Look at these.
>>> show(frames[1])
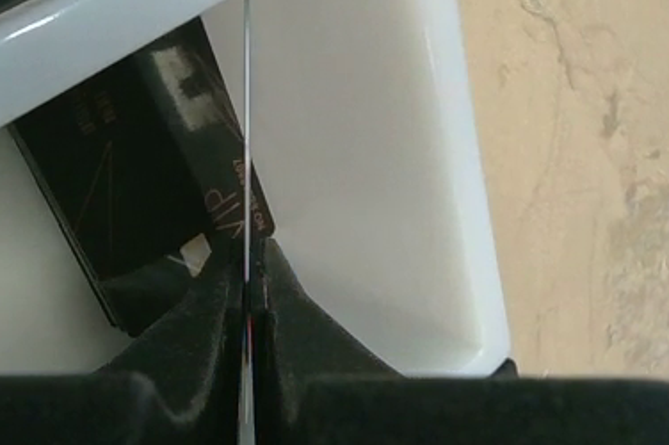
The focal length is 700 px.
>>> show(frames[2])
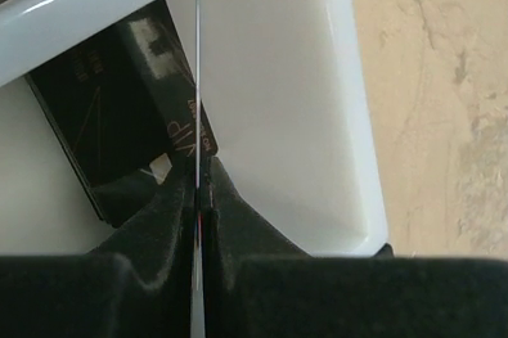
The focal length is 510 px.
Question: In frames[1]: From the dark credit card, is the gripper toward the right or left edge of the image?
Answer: right

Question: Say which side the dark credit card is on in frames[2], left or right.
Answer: left

